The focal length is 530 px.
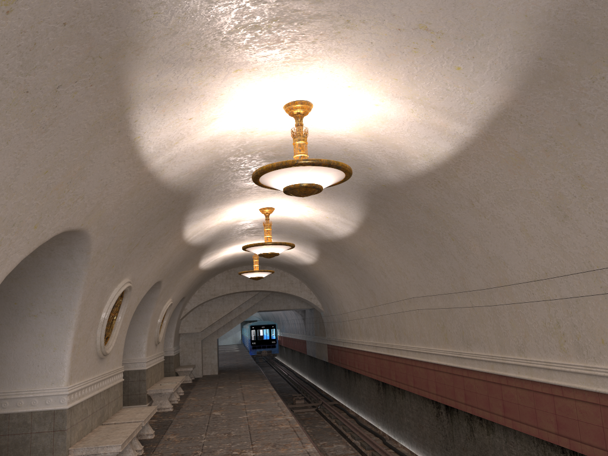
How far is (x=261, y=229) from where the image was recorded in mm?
12257

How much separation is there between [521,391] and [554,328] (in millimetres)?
1263

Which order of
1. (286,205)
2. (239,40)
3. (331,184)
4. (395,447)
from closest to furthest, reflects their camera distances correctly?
(239,40), (331,184), (286,205), (395,447)

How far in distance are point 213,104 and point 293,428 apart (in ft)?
21.2

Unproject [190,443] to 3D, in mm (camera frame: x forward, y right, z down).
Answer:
(8508, -1828, 3487)

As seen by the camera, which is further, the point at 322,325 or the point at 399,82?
the point at 322,325

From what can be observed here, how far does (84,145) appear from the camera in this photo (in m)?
4.07

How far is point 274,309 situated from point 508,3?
749 inches

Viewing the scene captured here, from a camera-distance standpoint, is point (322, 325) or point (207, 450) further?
point (322, 325)

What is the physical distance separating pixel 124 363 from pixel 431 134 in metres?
9.45

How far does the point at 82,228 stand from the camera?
5254 mm

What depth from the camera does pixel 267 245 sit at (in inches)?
376

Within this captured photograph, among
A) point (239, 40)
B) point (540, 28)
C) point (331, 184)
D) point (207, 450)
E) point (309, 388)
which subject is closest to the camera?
point (540, 28)

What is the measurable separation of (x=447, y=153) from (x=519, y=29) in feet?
6.99

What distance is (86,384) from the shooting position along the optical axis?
7.08m

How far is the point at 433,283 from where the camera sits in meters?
8.82

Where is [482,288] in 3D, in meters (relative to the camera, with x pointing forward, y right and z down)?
(7.27, 2.46, 0.83)

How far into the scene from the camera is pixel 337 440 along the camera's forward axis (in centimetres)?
1330

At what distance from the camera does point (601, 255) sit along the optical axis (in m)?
4.86

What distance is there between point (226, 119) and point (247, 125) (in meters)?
0.41

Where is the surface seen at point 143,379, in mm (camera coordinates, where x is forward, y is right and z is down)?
(12055, -3677, 3460)

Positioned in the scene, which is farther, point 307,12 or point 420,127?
point 420,127

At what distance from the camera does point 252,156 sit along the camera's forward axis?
267 inches
